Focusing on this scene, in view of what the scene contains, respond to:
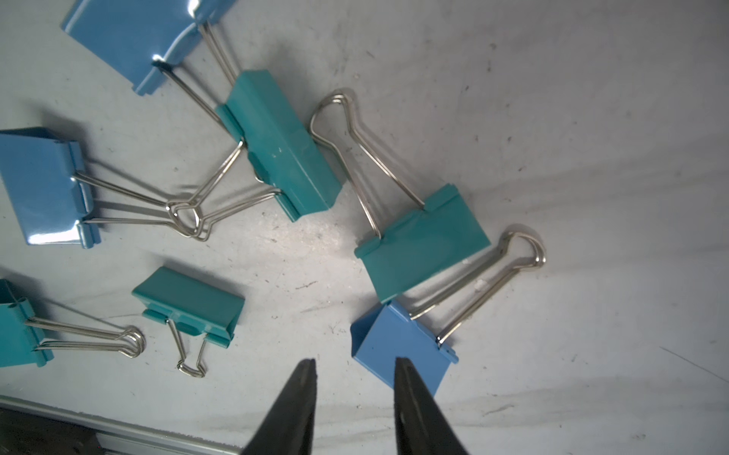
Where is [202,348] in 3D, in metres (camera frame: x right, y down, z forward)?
(-0.097, 0.072, 0.163)

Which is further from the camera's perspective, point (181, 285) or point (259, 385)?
point (259, 385)

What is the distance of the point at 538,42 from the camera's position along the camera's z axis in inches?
3.37

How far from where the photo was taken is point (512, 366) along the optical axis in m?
0.142

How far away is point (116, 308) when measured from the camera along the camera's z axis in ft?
0.526

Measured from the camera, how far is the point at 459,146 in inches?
3.99

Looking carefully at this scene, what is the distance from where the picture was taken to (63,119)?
11.6 centimetres

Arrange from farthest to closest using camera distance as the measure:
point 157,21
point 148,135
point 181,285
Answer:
point 181,285, point 148,135, point 157,21

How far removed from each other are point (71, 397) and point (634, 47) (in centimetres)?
39.4

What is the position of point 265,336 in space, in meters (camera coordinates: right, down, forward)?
(-0.054, 0.062, 0.155)

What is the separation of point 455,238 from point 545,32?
0.070m

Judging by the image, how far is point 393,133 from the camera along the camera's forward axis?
0.335ft

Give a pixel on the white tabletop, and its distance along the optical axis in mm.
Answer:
(552, 117), 94 mm

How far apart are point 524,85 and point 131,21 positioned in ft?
0.454

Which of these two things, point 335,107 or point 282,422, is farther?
point 335,107

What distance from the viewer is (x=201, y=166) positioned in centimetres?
11.7

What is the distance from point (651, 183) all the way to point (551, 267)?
0.045m

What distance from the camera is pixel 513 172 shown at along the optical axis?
0.337 feet
